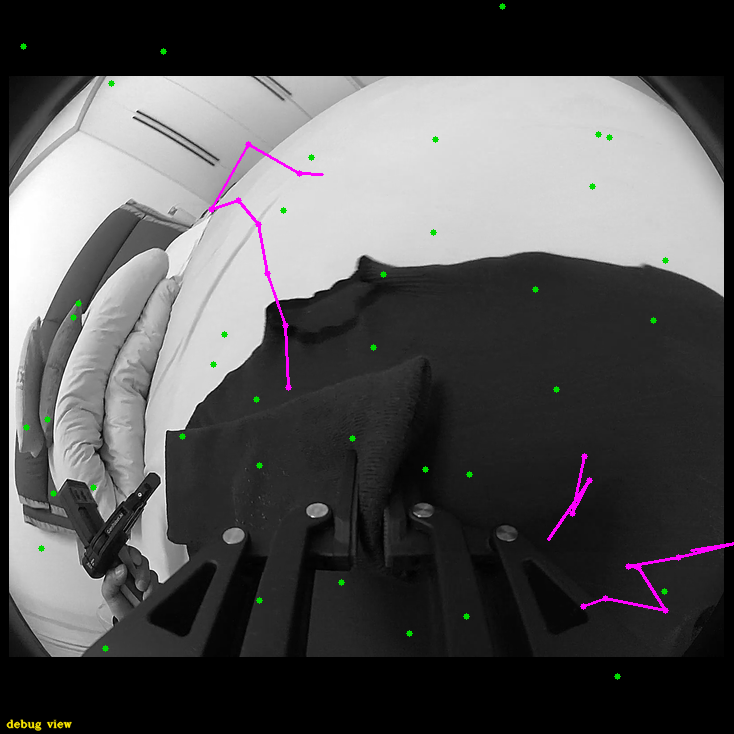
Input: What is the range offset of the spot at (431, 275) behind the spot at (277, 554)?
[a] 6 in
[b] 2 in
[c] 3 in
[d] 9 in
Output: c
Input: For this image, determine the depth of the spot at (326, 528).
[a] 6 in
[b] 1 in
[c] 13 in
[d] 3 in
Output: d
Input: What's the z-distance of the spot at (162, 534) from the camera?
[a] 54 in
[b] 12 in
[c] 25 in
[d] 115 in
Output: b
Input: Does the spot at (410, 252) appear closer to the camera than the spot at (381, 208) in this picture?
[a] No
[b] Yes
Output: b
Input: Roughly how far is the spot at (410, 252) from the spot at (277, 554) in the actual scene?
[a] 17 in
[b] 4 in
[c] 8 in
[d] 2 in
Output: c
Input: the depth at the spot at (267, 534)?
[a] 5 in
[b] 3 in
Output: b
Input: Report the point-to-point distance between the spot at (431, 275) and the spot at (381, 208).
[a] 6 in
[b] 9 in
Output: a
